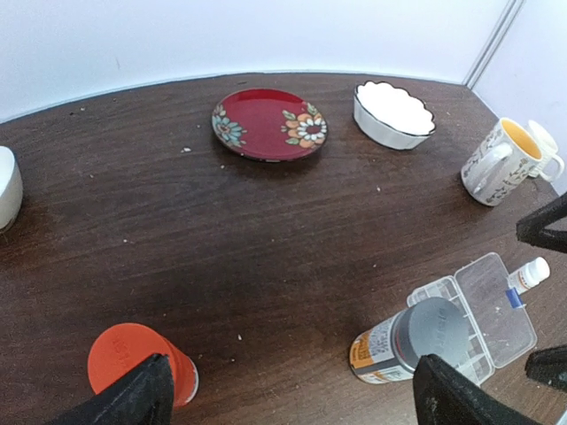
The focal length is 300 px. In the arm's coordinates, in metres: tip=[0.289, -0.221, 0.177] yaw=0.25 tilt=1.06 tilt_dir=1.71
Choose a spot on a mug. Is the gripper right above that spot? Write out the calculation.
Mug: at (508, 154)
Going straight down, the gripper lands at: (257, 393)
Offset right in the picture: about 0.304 m
Offset up in the picture: about 0.253 m
Picture right, in the arm's axes = (cos(yaw), sin(yaw)) = (cos(0.25), sin(0.25)) = (0.969, 0.247)
Picture up, in the arm's axes = (-sin(yaw), cos(yaw)) = (-0.247, 0.969)
Move = offset right * picture right + offset up * picture up = 0.304 * (0.969, 0.247) + 0.253 * (-0.247, 0.969) = (0.232, 0.320) m
Target = tip + move = (0.289, -0.221) + (0.232, 0.320) = (0.521, 0.099) m
Distance to move = sqrt(0.232^2 + 0.320^2) = 0.395 m
Lined up (within 0.02 m)? 0.395 >= 0.02, so no
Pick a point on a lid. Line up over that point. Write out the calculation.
Lid: at (508, 336)
Going straight down, the gripper lands at: (257, 393)
Offset right in the picture: about 0.289 m
Offset up in the picture: about 0.040 m
Picture right, in the arm's axes = (cos(yaw), sin(yaw)) = (cos(0.25), sin(0.25)) = (0.969, 0.247)
Picture up, in the arm's axes = (-sin(yaw), cos(yaw)) = (-0.247, 0.969)
Move = offset right * picture right + offset up * picture up = 0.289 * (0.969, 0.247) + 0.040 * (-0.247, 0.969) = (0.270, 0.110) m
Target = tip + move = (0.289, -0.221) + (0.270, 0.110) = (0.559, -0.111) m
Distance to move = sqrt(0.270^2 + 0.110^2) = 0.292 m
Lined up before moving (within 0.02 m)? 0.292 >= 0.02, so no
